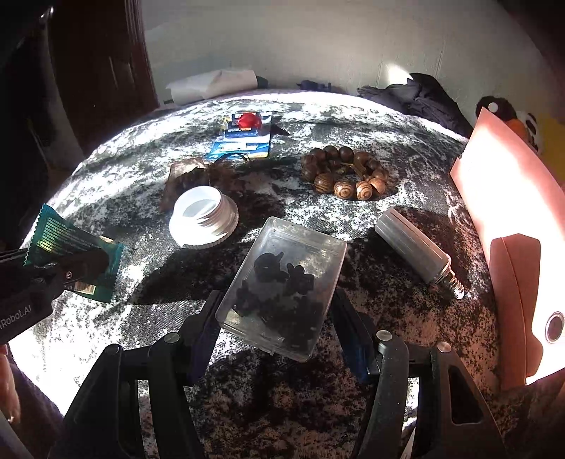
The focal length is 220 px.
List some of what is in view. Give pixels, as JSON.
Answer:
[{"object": "sachet", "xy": [57, 236]}]

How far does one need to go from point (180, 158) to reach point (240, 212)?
14.5cm

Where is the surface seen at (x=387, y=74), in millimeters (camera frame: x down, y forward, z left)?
(-449, 451, -304)

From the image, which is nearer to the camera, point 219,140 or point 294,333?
point 294,333

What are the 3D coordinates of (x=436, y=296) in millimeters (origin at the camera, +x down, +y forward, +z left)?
(52, 134, -123)

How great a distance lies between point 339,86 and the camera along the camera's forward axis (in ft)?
1.724

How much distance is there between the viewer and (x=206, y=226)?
0.522ft

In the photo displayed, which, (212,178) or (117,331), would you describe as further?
(212,178)

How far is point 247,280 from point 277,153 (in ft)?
0.659

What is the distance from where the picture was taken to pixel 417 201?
20.5cm

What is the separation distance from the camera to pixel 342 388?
0.101m

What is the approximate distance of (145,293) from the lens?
0.461ft

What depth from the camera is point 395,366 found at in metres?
0.054

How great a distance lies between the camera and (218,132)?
0.304 metres

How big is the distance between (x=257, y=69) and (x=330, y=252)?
26.60 inches

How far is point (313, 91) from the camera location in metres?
0.455

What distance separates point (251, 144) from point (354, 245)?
0.194m

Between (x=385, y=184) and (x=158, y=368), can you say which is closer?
(x=158, y=368)
